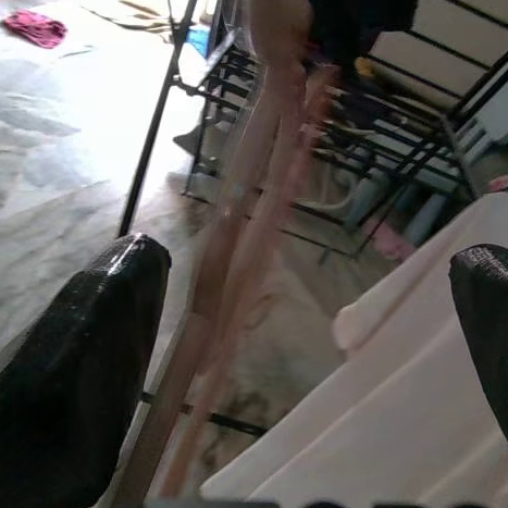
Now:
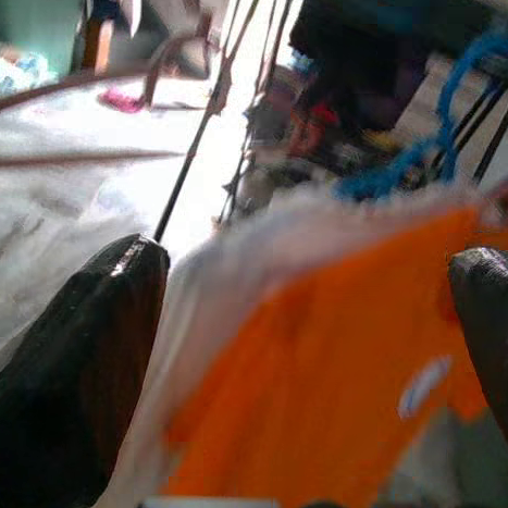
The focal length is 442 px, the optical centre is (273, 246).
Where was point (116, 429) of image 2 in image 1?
on the gripper
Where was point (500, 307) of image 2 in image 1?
on the gripper
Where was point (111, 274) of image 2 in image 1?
on the gripper
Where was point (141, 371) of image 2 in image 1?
on the gripper
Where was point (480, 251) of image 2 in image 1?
on the gripper
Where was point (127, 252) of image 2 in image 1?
on the gripper
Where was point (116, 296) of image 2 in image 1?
on the gripper
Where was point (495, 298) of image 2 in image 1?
on the gripper
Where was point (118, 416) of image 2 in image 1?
on the gripper
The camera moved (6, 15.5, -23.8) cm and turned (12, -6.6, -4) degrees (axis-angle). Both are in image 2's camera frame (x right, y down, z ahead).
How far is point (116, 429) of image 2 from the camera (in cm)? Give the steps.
Match in image 1: it moves with the camera, so can't triangulate
Estimated depth ≈ 7.6 cm
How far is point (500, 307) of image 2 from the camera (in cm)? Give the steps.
Match in image 1: it moves with the camera, so can't triangulate
Estimated depth ≈ 7.9 cm
